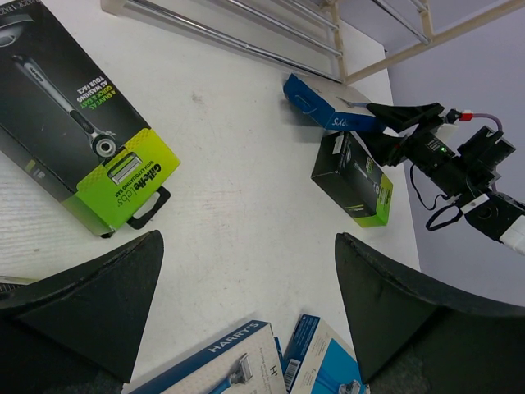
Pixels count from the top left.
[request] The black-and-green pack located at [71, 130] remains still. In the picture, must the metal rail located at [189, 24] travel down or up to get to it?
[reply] Down.
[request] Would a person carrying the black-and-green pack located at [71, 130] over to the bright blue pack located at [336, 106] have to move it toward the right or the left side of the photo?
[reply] Right.
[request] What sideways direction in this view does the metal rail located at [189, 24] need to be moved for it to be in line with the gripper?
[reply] Right.
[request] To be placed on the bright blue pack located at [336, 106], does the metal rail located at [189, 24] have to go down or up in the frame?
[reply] Down.
